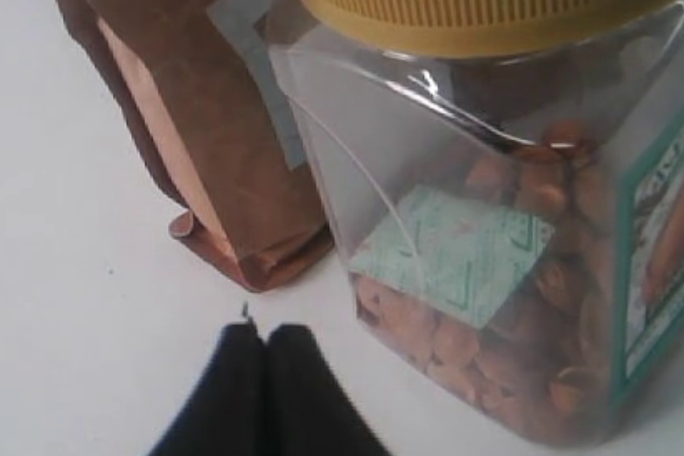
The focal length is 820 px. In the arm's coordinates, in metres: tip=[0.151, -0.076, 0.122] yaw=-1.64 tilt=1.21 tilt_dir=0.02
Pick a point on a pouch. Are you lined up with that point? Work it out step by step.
Pouch: at (175, 19)
Going straight down, the gripper lands: below the picture
Offset right in the picture ≈ -0.031 m
Offset up in the picture ≈ 0.139 m
Picture right, in the arm's axes = (cos(yaw), sin(yaw)) = (cos(-1.64), sin(-1.64)) = (-0.069, -0.998)
Picture up, in the arm's axes = (-sin(yaw), cos(yaw)) = (0.998, -0.069)
Move = offset right * picture right + offset up * picture up = -0.031 * (-0.069, -0.998) + 0.139 * (0.998, -0.069) = (0.141, 0.021) m
Goal = tip + move = (0.151, -0.076) + (0.141, 0.021) = (0.292, -0.055) m
Length of the move = sqrt(0.141^2 + 0.021^2) = 0.143 m
Lined up (within 0.02 m)? 0.143 >= 0.02, so no
